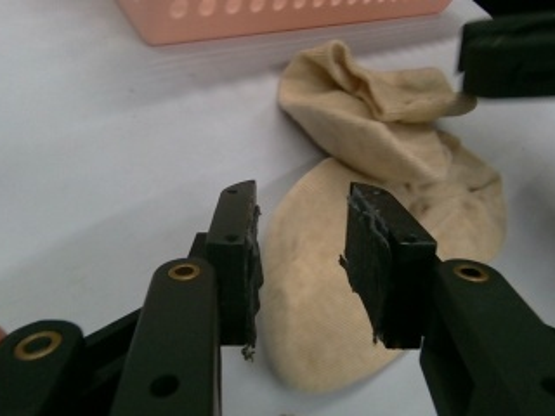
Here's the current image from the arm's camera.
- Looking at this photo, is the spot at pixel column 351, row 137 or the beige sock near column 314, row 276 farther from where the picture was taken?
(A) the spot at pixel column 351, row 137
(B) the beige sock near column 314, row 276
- (A)
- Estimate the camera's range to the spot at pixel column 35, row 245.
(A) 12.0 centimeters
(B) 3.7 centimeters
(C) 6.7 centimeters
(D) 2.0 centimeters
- (A)
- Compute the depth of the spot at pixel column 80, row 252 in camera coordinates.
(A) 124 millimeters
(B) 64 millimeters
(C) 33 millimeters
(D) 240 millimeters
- (A)
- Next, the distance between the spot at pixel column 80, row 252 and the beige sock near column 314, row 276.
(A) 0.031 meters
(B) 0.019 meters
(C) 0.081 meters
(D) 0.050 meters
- (C)
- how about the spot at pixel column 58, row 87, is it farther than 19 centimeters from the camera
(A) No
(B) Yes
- (A)
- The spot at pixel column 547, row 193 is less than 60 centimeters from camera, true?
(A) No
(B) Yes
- (B)
